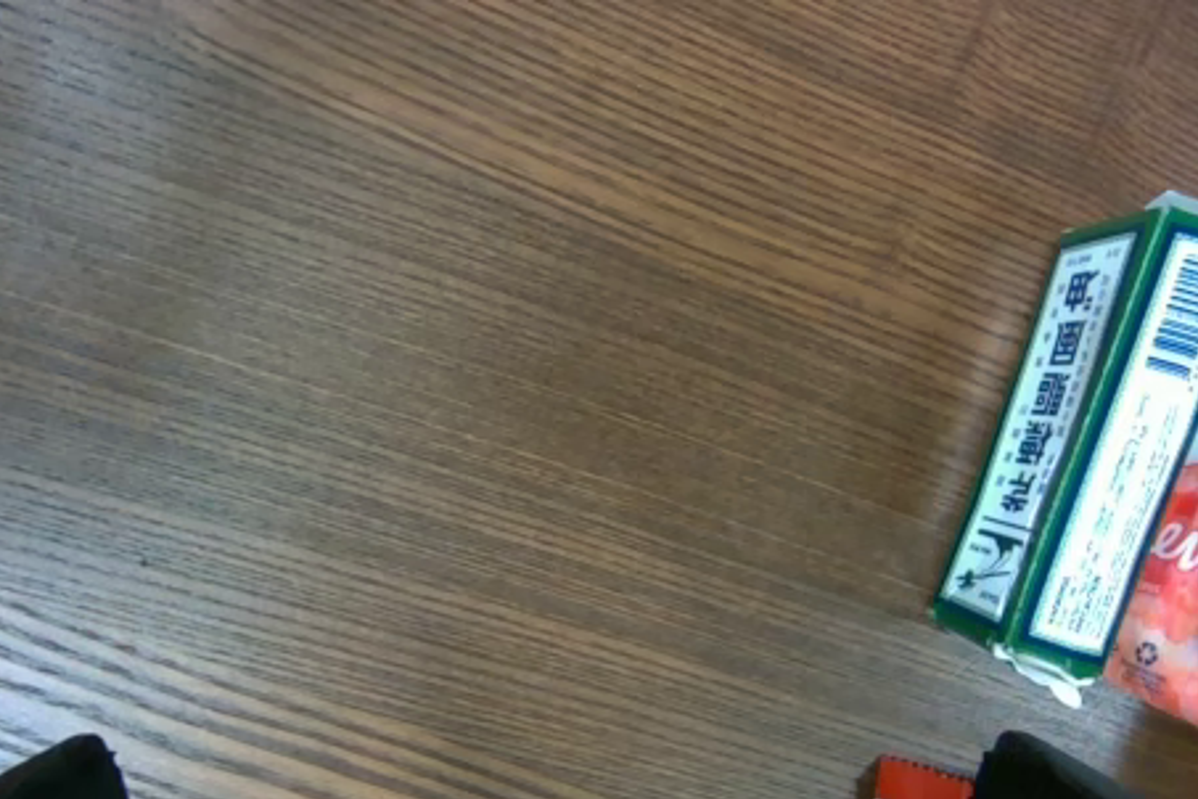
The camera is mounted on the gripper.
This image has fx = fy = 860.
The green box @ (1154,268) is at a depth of 6.5 in.
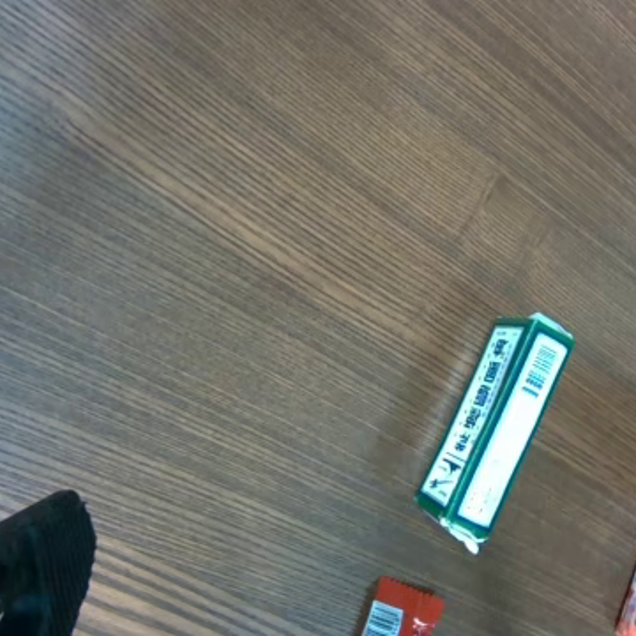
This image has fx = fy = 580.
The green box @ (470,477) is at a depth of 9.3 in.
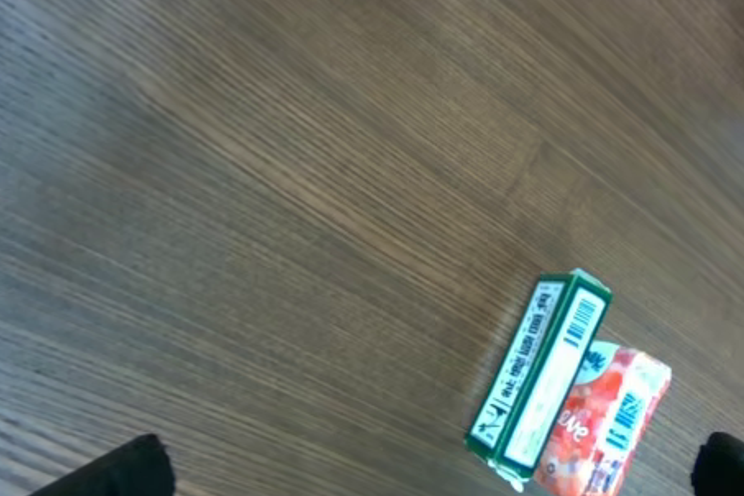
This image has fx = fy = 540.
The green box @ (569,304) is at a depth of 9.6 in.
